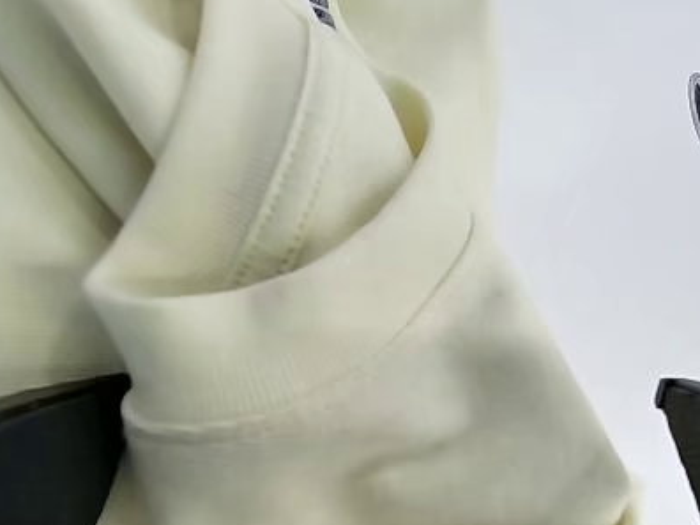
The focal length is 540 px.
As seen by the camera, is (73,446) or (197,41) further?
(197,41)

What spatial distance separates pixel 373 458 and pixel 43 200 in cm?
7.0

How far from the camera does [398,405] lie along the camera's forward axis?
0.088 m

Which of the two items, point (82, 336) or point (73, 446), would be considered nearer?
point (73, 446)

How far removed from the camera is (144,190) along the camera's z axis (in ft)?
0.300

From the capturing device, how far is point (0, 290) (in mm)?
93

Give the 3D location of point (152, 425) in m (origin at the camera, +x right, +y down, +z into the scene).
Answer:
(-0.030, 0.025, 0.084)

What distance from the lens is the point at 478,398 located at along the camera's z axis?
0.092 metres

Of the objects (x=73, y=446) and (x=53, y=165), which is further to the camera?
(x=53, y=165)

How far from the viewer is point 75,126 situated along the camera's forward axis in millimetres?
99

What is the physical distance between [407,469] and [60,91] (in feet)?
0.278

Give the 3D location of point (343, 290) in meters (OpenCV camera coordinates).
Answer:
(-0.001, 0.005, 0.086)

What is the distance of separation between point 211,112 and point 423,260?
0.136 ft

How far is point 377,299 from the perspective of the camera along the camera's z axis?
88 mm

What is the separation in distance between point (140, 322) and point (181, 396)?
0.012 meters

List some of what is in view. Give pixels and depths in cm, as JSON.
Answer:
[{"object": "T-shirt", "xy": [373, 485], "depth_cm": 8.8}]

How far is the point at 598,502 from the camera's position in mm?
91

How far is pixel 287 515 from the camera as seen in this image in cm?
8.5
